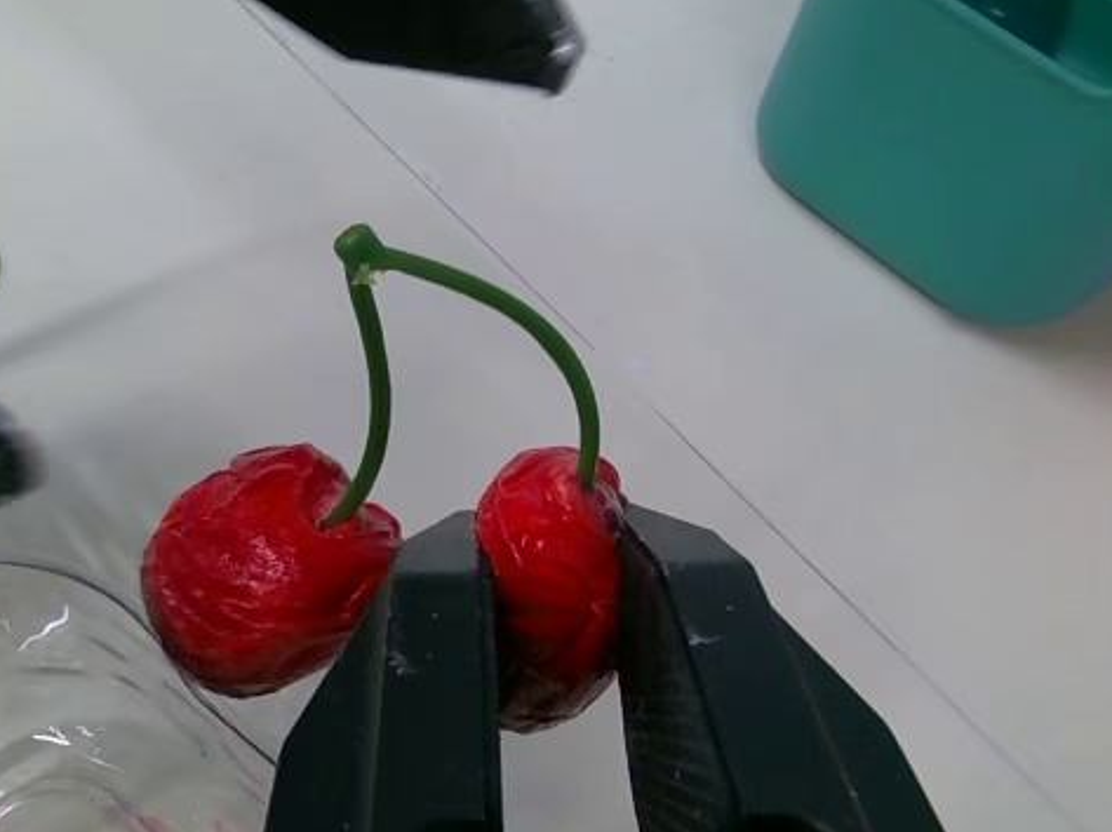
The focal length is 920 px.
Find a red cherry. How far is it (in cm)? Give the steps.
Position in the image: (257, 593)
Endpoints: (176, 661), (348, 481)
Span in the image = sqrt((348 - 176)^2 + (661 - 481)^2) = 249 px
Real span ≈ 2.5 cm
Depth = focal length * real span / span in the image = 920 * 2.5 / 249 = 9.2 cm
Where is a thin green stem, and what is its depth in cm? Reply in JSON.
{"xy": [360, 250], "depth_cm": 9.7}
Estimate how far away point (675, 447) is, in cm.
29.2
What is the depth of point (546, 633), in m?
0.084
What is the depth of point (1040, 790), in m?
0.249
